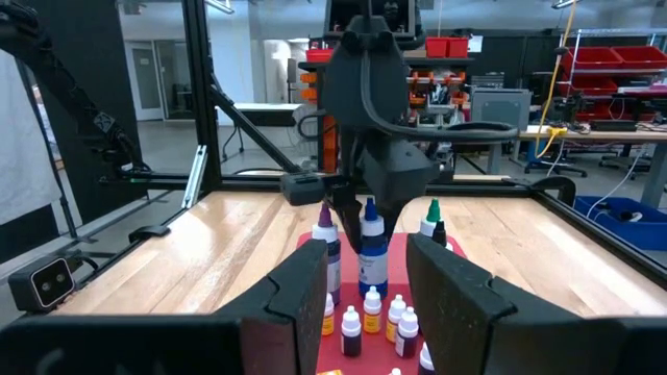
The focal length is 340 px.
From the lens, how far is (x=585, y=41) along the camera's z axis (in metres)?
3.601

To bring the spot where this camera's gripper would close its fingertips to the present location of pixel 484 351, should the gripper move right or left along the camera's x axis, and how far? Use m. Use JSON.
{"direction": "right", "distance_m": 0.017}

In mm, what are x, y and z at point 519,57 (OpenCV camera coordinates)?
(2053, -1458, 3713)

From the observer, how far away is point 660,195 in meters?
2.410

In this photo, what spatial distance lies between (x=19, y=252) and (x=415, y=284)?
2.937 metres

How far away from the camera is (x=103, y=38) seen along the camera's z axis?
102.48 inches

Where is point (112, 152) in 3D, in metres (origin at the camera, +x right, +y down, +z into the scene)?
(-0.523, -0.084, 0.779)

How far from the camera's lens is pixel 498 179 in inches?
31.36

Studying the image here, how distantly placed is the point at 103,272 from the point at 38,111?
2.438 m

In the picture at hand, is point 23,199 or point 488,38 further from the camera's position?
point 488,38

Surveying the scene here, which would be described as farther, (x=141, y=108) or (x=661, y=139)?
(x=141, y=108)

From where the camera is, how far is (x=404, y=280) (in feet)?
1.387

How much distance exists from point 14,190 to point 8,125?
0.397m

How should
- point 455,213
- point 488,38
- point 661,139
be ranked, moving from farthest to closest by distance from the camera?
point 488,38 → point 661,139 → point 455,213

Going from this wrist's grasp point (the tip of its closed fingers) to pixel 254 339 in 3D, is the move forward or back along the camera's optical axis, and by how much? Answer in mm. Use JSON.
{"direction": "back", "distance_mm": 70}

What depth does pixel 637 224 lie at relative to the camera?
2.034 m

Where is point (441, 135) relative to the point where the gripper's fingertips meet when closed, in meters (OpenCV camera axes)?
(0.070, -0.058, 0.145)

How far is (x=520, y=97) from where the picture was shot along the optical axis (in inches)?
81.69

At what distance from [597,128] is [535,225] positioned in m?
2.125

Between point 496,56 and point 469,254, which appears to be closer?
point 469,254

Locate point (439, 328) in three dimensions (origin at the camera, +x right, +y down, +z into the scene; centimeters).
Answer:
(2.5, 3.4, 8.1)

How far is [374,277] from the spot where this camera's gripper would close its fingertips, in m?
0.273

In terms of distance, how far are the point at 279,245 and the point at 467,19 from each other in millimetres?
4519

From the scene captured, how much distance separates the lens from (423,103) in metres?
2.235

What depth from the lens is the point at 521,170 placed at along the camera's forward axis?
329.1cm

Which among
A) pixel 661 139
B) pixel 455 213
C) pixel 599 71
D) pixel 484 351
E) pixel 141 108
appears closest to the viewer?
pixel 484 351

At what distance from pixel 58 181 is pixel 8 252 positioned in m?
0.523
